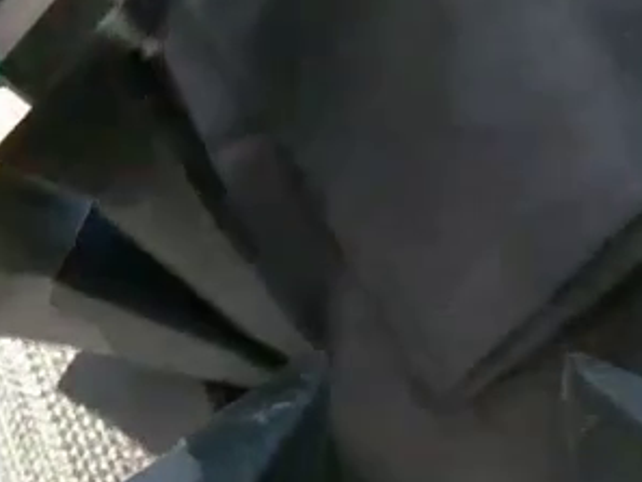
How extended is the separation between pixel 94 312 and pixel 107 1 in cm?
5.3

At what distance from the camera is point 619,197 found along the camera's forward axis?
108mm

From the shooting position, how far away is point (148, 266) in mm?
142

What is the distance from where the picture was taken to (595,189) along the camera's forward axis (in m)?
0.111

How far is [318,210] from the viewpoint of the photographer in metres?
0.158

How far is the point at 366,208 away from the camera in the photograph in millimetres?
148

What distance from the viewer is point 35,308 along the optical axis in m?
0.127

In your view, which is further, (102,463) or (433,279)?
(102,463)

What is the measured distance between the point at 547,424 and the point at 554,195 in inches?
1.56

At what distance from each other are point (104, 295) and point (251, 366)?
0.106ft

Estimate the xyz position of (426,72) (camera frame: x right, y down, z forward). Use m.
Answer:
(0.021, -0.032, 0.136)

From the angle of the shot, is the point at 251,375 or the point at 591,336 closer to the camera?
the point at 591,336

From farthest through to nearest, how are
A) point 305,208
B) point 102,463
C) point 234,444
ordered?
point 102,463
point 305,208
point 234,444

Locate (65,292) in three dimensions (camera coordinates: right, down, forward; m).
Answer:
(-0.043, 0.009, 0.127)

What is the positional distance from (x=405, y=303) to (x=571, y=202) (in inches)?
1.59

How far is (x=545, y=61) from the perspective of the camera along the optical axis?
0.388ft

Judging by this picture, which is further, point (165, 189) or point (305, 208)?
point (305, 208)

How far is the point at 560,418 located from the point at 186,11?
0.458ft

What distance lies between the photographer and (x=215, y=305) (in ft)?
0.459

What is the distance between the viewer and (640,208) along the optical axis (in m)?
0.106

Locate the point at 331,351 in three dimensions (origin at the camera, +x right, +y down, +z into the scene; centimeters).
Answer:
(0.3, 2.4, 15.4)

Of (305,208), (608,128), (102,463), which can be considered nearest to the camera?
(608,128)

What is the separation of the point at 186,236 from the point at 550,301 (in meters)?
0.065
